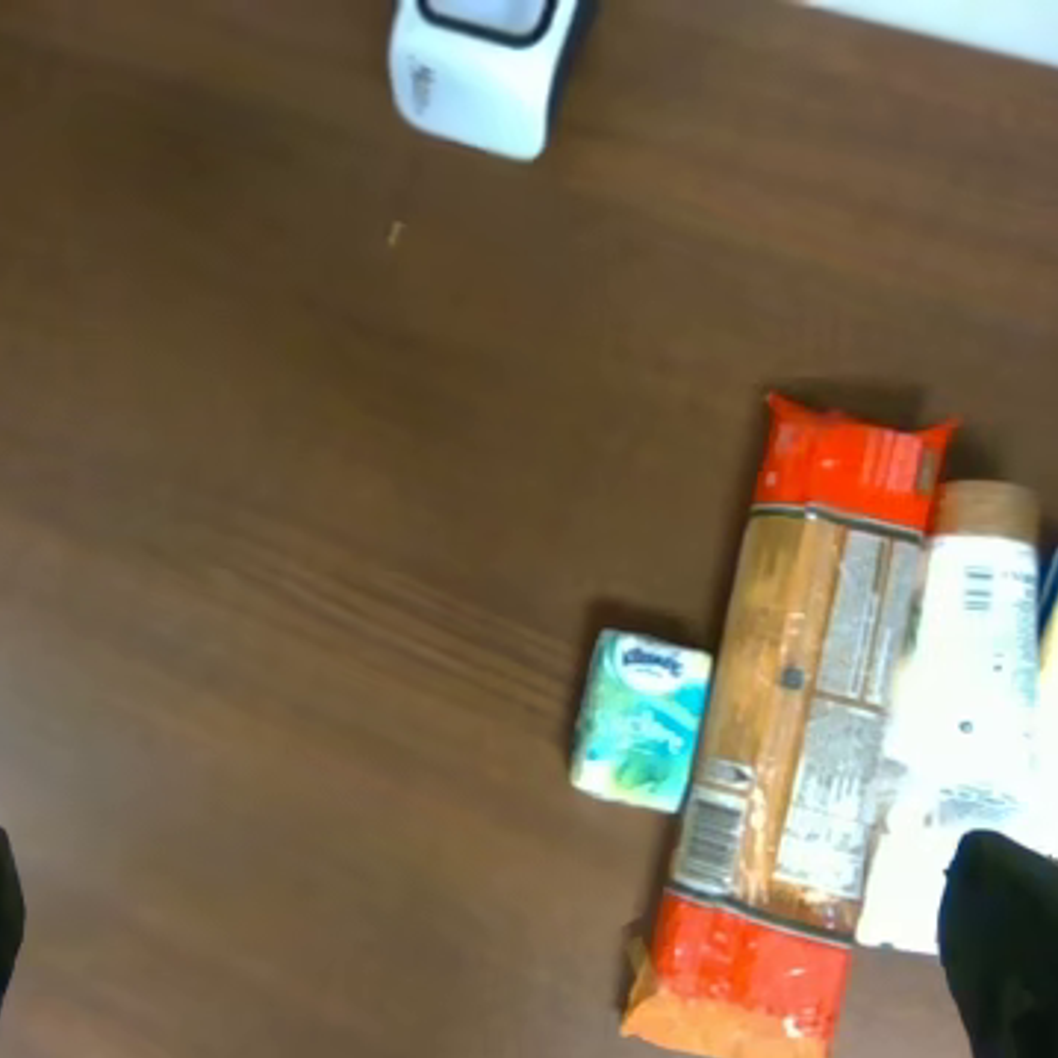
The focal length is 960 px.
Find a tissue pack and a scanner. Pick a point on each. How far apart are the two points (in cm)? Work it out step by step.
Tissue pack: pixel (640, 717), depth ≈ 44.8 cm
Scanner: pixel (484, 72), depth ≈ 48.9 cm
Offset across the image ≈ 33.1 cm
Depth offset = 48.9 - 44.8 = 4.1 cm
Distance = √(offset across the image² + depth offset²) = √(33.1² + 4.1²) = 33.4 cm
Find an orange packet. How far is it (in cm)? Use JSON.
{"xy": [797, 750], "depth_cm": 42.6}
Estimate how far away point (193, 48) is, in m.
0.584
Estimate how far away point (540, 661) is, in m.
0.486
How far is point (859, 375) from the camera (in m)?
0.501
